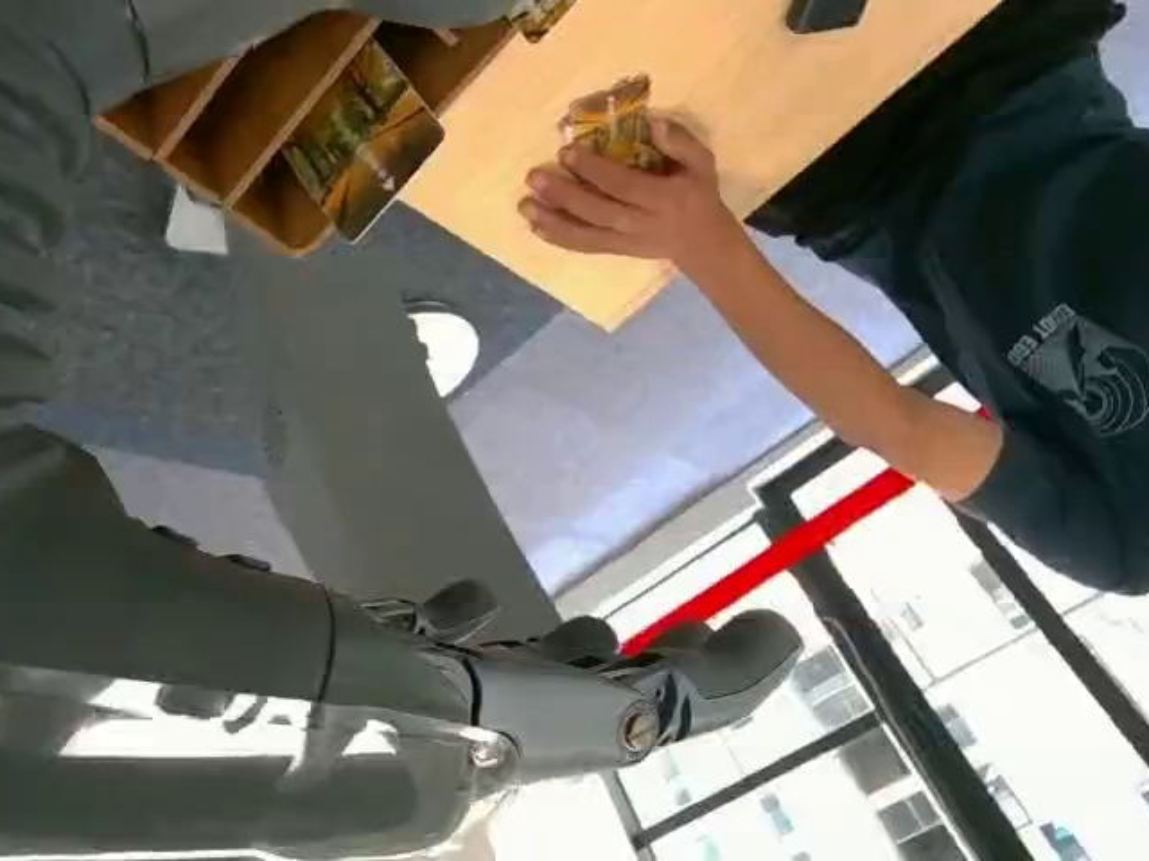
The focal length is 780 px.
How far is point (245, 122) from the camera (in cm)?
27.5
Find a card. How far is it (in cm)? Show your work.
Pixel: (368, 135)
Opposite edges: (315, 200), (410, 85)
Size in the image = √((410 - 315)² + (200 - 85)²) = 149 px
True size ≈ 5.4 cm
Distance = focal length · true size / size in the image = 780 · 5.4 / 149 = 28.3 cm
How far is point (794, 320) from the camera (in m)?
0.587
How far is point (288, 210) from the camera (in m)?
0.295
